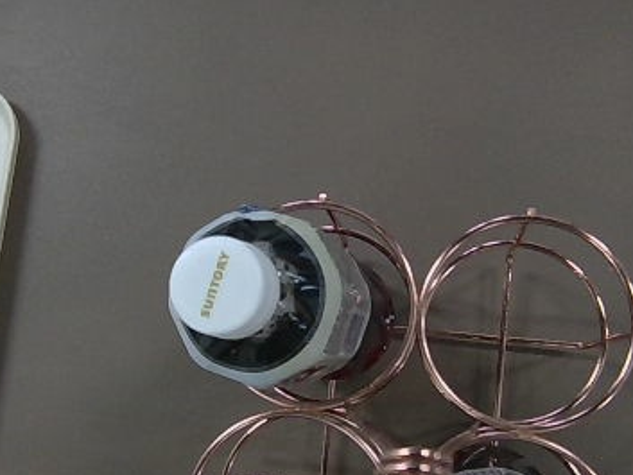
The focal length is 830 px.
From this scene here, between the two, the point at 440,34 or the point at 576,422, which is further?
the point at 440,34

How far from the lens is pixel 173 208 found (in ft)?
1.59

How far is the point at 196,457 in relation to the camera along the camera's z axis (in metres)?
0.46

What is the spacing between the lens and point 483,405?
444 millimetres

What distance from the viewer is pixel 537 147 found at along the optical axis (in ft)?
1.54

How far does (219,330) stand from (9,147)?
10.75 inches

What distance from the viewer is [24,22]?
20.51 inches

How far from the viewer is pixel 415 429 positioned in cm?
44.6

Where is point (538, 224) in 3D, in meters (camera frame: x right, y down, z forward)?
(0.122, -0.007, 0.459)

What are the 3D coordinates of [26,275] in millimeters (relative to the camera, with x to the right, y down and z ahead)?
(-170, 22, 489)

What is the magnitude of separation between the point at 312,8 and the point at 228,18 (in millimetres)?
51

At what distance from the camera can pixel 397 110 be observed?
1.581 feet

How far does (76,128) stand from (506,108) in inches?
9.92

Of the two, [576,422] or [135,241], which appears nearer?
[576,422]

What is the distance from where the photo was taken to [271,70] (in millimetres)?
496

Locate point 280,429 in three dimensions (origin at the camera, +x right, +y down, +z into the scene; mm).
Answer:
(-20, 106, 454)

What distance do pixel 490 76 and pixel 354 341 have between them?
19.9 cm

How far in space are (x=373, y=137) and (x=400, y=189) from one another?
34mm

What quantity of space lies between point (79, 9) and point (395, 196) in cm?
22.6

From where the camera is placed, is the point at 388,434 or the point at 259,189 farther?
the point at 259,189

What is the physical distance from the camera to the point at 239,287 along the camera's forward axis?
11.21 inches
